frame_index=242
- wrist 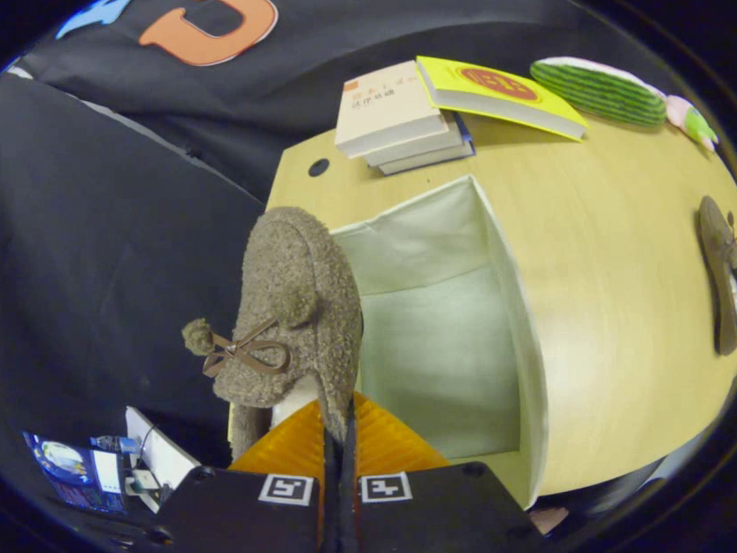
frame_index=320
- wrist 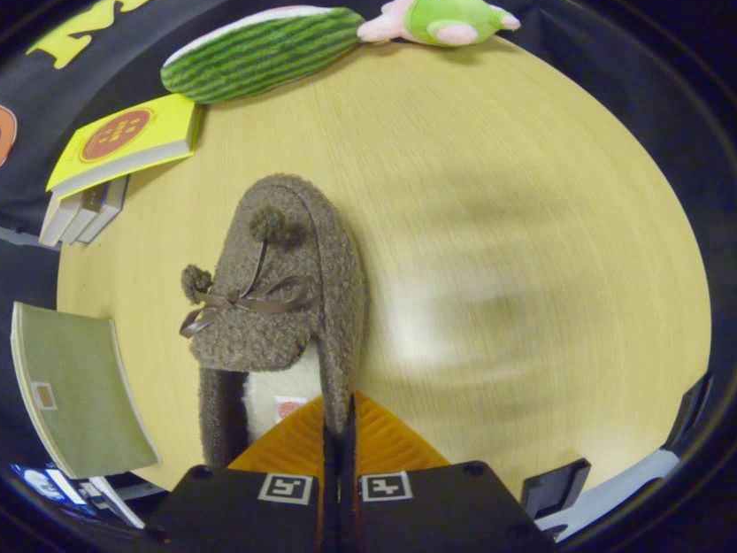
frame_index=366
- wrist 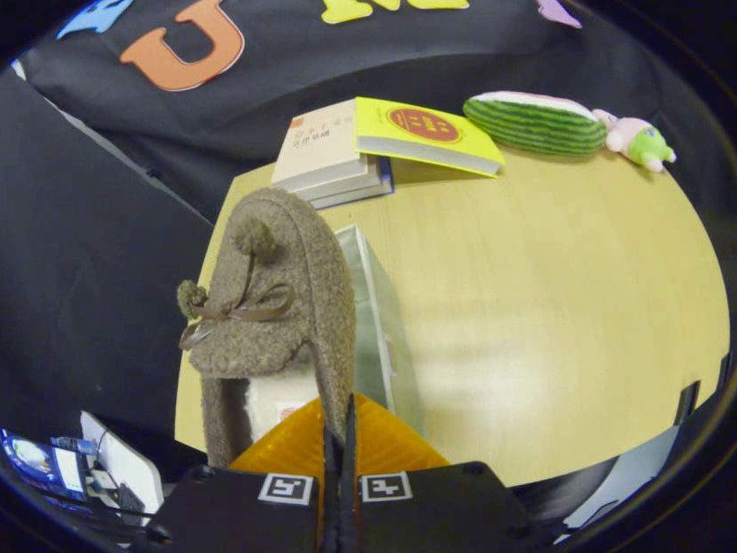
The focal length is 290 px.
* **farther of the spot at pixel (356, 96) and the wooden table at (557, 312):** spot at pixel (356, 96)
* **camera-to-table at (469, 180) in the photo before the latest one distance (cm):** 20.3
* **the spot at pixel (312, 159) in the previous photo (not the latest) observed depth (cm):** 25.0
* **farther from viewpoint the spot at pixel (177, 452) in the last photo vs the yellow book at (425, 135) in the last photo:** spot at pixel (177, 452) in the last photo
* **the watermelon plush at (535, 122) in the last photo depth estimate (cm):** 36.6
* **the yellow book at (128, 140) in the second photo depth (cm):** 25.5
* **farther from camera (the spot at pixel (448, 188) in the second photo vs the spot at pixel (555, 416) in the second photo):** spot at pixel (448, 188) in the second photo
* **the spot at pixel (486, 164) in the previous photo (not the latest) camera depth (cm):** 20.3
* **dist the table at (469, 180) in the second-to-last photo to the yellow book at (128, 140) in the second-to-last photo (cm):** 45.5
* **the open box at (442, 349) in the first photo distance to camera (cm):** 31.2
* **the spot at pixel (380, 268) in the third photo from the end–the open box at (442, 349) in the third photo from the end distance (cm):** 12.8
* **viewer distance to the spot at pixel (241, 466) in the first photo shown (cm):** 6.7
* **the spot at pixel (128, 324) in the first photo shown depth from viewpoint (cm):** 60.0
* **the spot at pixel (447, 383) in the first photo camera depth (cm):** 29.2
